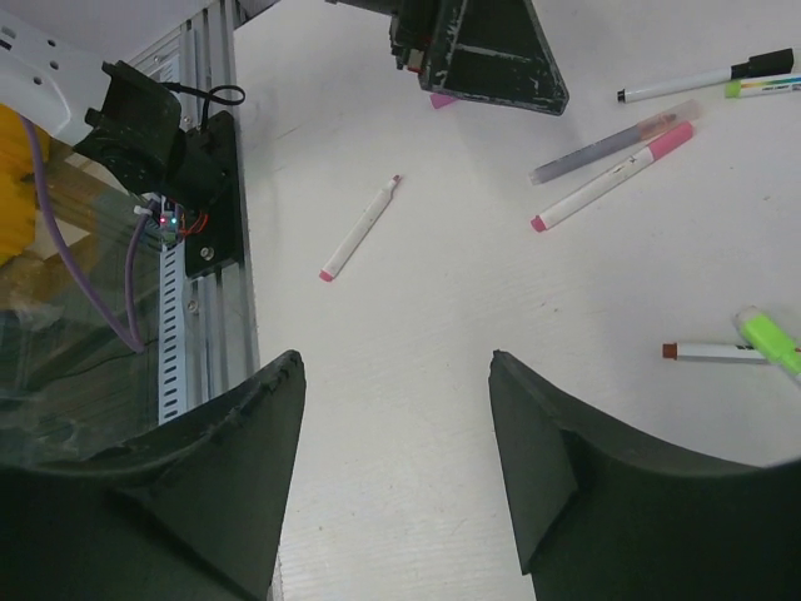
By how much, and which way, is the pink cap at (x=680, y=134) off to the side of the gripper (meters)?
right: 0.191 metres

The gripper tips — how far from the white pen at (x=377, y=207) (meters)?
roughly 0.291 metres

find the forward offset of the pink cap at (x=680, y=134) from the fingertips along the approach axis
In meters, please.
roughly 0.218 metres

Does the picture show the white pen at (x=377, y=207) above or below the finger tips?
above

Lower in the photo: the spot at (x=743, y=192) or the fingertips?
the fingertips

